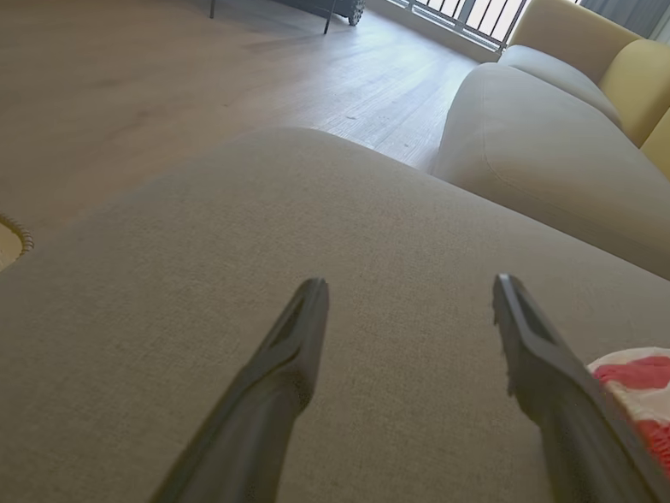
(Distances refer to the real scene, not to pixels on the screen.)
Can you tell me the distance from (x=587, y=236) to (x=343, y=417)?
0.60 meters

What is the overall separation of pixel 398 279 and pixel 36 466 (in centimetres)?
21.6

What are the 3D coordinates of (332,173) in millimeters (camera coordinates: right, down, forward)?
(-2, -78, 415)

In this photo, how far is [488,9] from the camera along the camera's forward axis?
2.93 meters

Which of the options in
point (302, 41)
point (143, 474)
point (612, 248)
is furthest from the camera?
point (302, 41)

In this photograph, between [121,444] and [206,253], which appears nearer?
[121,444]

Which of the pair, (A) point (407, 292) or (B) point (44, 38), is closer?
(A) point (407, 292)

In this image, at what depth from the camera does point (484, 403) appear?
242mm

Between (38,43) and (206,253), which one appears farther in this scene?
(38,43)

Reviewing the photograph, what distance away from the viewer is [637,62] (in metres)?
1.66

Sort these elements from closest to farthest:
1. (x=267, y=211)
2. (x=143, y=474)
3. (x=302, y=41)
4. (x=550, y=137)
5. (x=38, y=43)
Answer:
(x=143, y=474), (x=267, y=211), (x=550, y=137), (x=38, y=43), (x=302, y=41)

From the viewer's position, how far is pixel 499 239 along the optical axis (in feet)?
1.27

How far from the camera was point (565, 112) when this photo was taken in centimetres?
105.3

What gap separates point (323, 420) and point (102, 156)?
1.00 metres

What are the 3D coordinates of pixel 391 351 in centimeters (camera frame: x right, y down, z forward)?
(3.5, 6.0, 25.8)

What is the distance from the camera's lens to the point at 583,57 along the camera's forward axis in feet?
6.88

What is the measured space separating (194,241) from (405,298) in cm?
14.9

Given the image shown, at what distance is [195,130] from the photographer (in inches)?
45.39

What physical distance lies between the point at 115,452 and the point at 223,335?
70mm

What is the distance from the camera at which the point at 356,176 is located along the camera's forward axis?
1.377ft

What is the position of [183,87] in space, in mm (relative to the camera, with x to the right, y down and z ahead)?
(-450, -492, 1301)

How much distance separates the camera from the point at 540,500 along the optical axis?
0.686 feet

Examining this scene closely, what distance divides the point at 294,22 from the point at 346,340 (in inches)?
90.59
